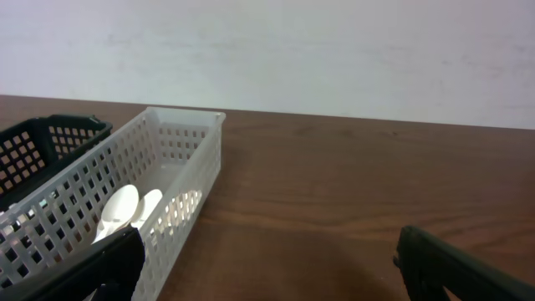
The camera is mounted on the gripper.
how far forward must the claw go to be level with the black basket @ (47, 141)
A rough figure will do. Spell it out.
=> Eleven inches.
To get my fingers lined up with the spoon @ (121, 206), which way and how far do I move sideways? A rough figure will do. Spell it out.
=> Left: seven inches.
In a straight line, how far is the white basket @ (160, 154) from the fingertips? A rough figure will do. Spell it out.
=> Fifteen inches.
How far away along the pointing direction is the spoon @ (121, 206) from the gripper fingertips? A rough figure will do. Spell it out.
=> Seven inches.
